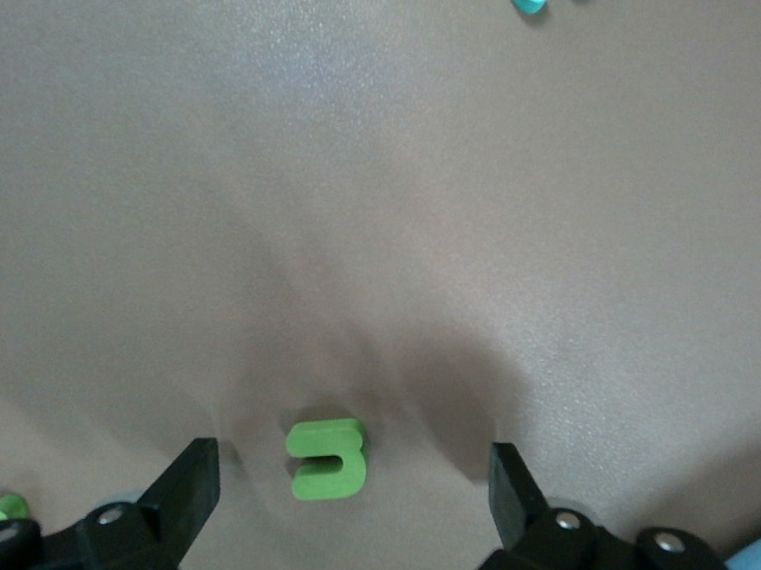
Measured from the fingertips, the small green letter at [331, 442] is 2.7 cm away.
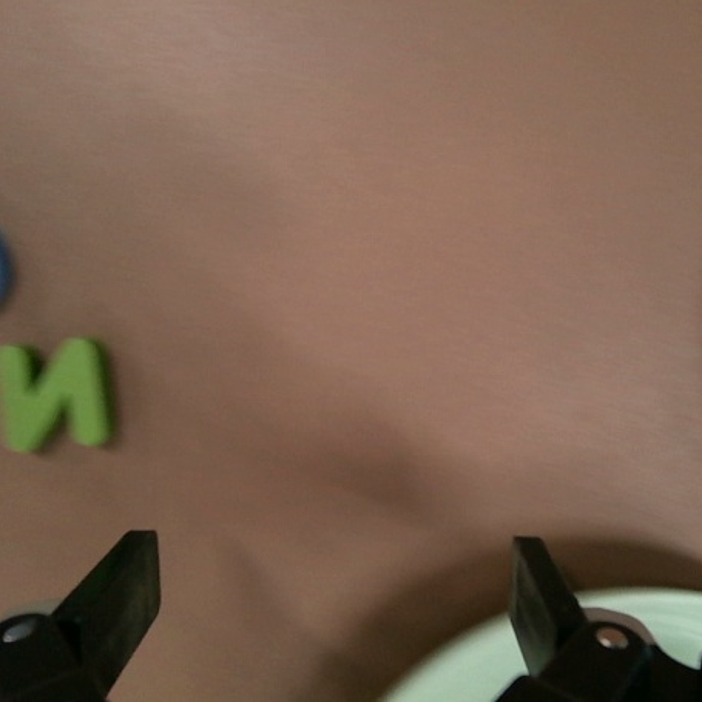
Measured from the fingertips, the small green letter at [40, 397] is 9.9 cm away.
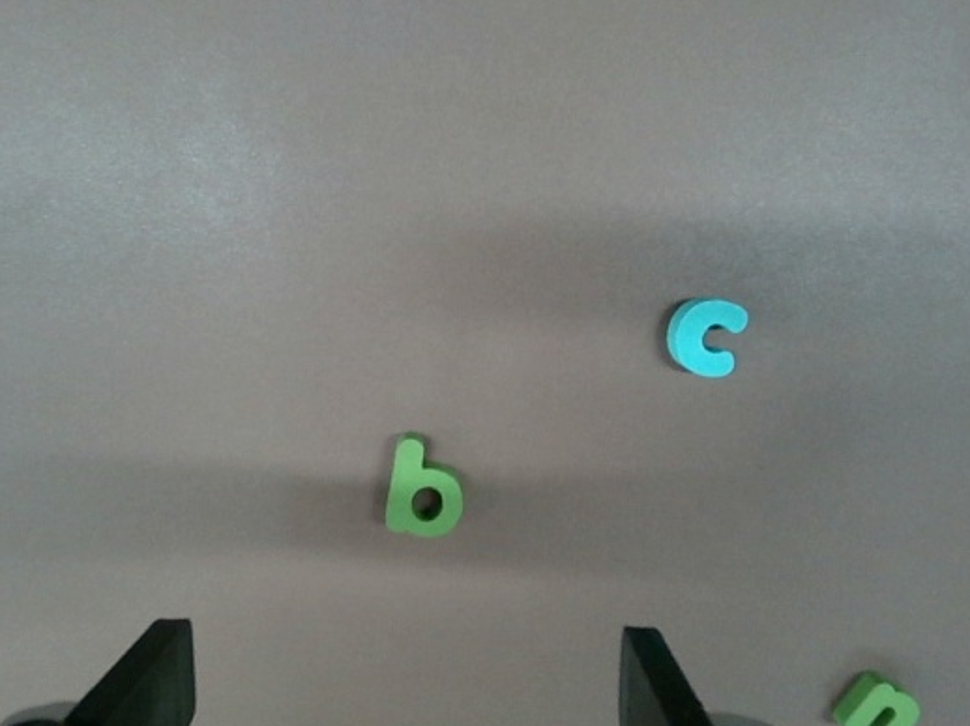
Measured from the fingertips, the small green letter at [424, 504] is 8.5 cm away.
